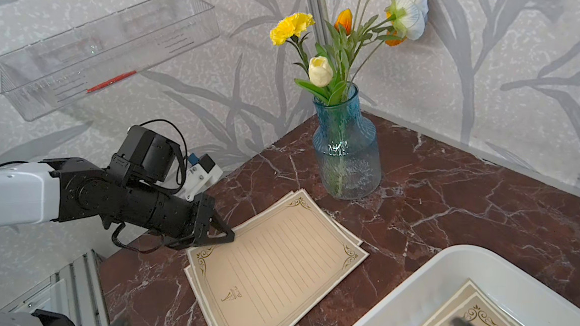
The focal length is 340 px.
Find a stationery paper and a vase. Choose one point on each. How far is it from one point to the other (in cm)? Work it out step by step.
Stationery paper: at (265, 277), depth: about 57.7 cm
Vase: at (344, 138), depth: about 60.2 cm
Gap across the image: about 26.4 cm
Depth gap = 60.2 - 57.7 = 2.5 cm
Distance = sqrt(gap across the image^2 + depth gap^2) = sqrt(26.4^2 + 2.5^2) = 26.5 cm
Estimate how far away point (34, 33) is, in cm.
57.4
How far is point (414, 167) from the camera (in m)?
0.68
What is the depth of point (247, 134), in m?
0.89
